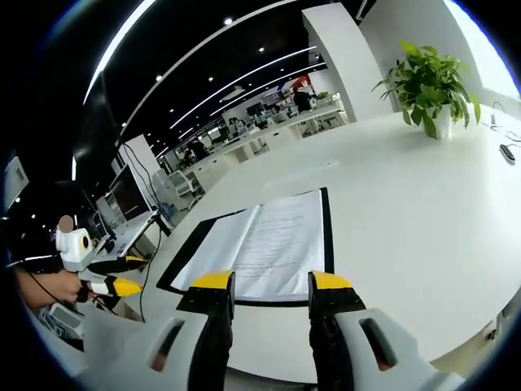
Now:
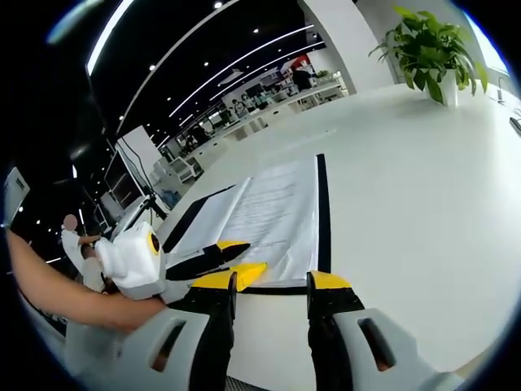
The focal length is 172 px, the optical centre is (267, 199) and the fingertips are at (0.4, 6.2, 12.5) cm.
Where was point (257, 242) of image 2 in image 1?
[271, 264]
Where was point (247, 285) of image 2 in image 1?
[263, 300]
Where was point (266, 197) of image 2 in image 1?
[276, 225]
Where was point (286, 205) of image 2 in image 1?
[295, 234]
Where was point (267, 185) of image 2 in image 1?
[276, 214]
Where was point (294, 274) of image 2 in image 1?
[304, 290]
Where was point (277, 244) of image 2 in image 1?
[288, 266]
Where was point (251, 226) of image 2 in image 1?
[264, 249]
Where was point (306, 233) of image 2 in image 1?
[314, 258]
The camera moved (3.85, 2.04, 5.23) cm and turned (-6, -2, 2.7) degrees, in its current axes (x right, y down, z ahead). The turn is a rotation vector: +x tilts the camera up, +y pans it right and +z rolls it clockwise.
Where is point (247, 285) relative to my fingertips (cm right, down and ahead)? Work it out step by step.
Match in image 1: (263, 300)
Lens distortion: too large to triangulate
Depth by eye ~ 18.5 cm
Right of the camera ~ -2.4 cm
Down from the camera ~ 10.2 cm
Offset = (right, down, depth) - fingertips = (-2.4, 10.2, 18.5) - (0.4, 6.2, 12.5) = (-2.8, 4.0, 6.0) cm
Between the fingers? no
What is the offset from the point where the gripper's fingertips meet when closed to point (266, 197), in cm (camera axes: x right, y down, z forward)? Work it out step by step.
Match in image 1: (276, 225)
Lens distortion: small
Corrected for the turn = (276, 225) rotated by (6, 2, -2.7) degrees = (283, 206)
Shift in x = 283 - 266 = 17 px
Pixels from centre = 283 - 267 = 16 px
Depth = (focal length * move right - pixels from centre * move ahead) / shift = (172 * 3.85 - 16 * 5.23) / 17 = (662.2 - 83.68) / 17 = 578.52 / 17 = 34.0 cm
Right of the camera = (x - centre x) * depth / focal length = (266 - 267) * 34.0 / 172 = -0.2 cm
Down from the camera = (y - centre y) * depth / focal length = (197 - 199) * 34.0 / 172 = -0.4 cm
Offset = (right, down, depth) - fingertips = (-0.2, -0.4, 34.0) - (0.4, 6.2, 12.5) = (-0.6, -6.6, 21.5) cm
Between the fingers? no
